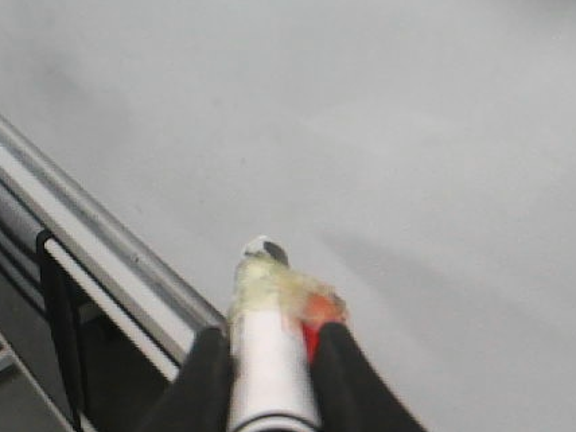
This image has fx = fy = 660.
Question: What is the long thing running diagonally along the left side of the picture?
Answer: A grey metal rail or edge

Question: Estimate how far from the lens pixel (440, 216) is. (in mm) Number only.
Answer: 217

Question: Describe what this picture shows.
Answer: A dark gripper at the bottom reaches over a large, smooth, pale grey surface with a metal edge on the left, and a white object with yellowish and red parts sits between its fingers.

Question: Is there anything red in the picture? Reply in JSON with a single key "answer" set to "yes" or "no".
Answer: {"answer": "yes"}

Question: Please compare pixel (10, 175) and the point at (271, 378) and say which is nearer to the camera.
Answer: point at (271, 378)

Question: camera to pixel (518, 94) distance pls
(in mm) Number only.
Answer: 179

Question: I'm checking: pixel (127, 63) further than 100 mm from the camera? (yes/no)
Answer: yes

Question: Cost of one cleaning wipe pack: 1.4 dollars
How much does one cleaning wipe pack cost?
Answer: One cleaning wipe pack costs 1.4 dollars.

